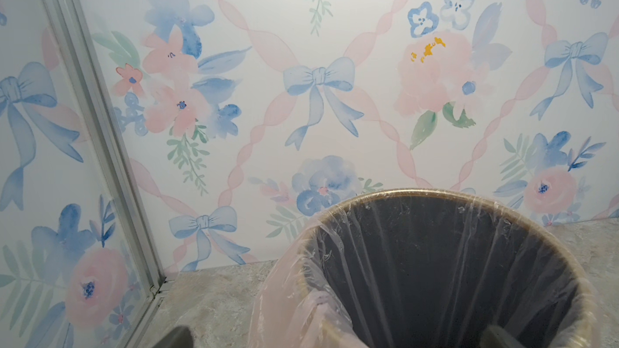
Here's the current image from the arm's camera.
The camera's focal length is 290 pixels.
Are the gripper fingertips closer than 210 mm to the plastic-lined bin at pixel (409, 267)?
no

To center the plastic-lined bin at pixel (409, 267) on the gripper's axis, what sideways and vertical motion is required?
right 77 mm and down 163 mm

